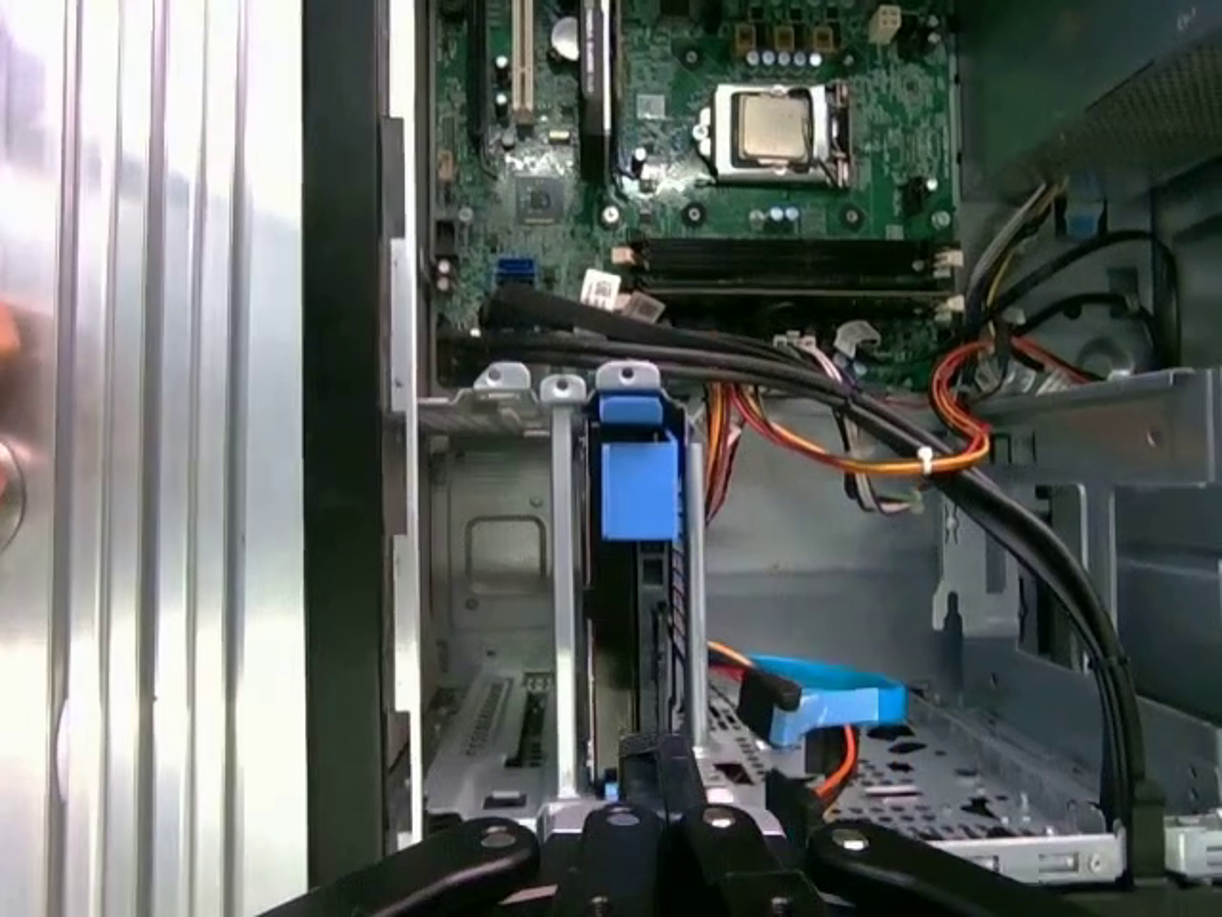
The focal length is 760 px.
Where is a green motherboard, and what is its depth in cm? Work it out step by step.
Position in the image: (516, 195)
Opposite edges: (436, 165), (953, 152)
Apparent span = sqrt((953 - 436)^2 + (165 - 152)^2) = 517 px
Physical span ≈ 24.4 cm
Depth = focal length * physical span / apparent span = 760 * 24.4 / 517 = 35.9 cm
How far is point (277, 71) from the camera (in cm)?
36.4
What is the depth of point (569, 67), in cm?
34.8
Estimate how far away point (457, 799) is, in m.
0.209
